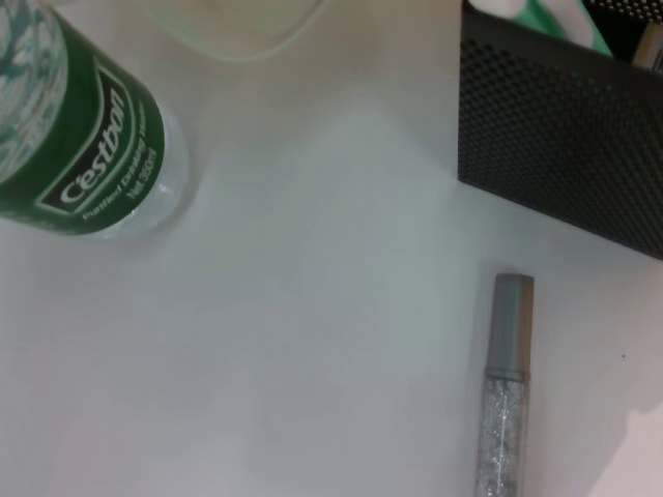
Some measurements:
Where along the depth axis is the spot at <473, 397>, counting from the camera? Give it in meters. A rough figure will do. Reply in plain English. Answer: Relative to the camera, the spot at <473, 397> sits at a depth of 0.20 m.
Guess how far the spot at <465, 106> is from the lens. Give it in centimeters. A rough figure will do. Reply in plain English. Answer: The depth of the spot at <465, 106> is 15 cm.
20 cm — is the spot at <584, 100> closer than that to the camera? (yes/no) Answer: yes
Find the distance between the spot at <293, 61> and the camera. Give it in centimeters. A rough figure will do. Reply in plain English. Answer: Along the camera's viewing axis, the spot at <293, 61> is 23 cm out.
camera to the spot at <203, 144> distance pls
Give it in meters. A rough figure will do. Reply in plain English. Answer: Measured from the camera, the spot at <203, 144> is 0.23 m away.
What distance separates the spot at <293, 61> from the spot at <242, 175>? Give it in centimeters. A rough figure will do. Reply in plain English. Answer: The Euclidean distance from the spot at <293, 61> to the spot at <242, 175> measures 5 cm.
